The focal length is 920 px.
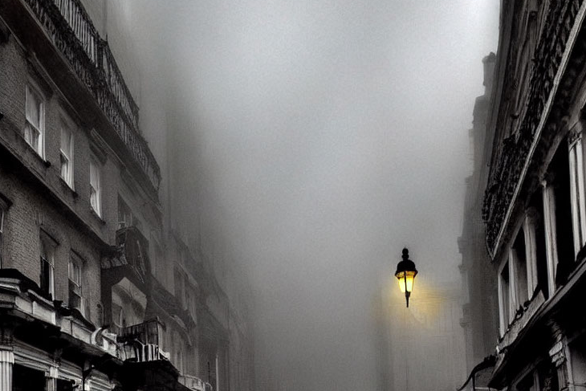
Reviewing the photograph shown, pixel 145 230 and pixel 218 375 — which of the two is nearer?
pixel 145 230

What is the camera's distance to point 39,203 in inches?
773

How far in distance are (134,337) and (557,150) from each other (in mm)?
14109

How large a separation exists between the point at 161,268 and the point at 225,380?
16091mm

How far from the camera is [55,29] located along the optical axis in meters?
21.6

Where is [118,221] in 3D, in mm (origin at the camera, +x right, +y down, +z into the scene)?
(-5348, 789, 28341)

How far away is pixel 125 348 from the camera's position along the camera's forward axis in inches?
933

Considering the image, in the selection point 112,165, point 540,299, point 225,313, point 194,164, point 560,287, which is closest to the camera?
point 560,287

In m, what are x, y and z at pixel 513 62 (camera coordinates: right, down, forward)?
(5.94, -3.59, 24.67)

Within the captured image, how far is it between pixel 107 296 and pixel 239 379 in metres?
34.5

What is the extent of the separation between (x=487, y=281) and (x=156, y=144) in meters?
17.8

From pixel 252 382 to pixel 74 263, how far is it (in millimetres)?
44965

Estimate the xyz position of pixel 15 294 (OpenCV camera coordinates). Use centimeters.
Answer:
(-450, 160, 1503)

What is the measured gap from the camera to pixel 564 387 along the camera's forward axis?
1632cm

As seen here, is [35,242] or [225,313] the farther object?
[225,313]

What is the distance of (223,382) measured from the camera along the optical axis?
4991 cm

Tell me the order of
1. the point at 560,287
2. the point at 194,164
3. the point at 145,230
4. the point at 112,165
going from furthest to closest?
the point at 194,164 > the point at 145,230 > the point at 112,165 > the point at 560,287

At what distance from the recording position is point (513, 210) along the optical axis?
22448mm

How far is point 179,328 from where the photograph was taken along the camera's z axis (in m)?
37.6

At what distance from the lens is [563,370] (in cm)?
1629

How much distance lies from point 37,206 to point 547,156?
10494 mm

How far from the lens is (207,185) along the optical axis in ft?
156

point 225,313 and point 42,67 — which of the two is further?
point 225,313
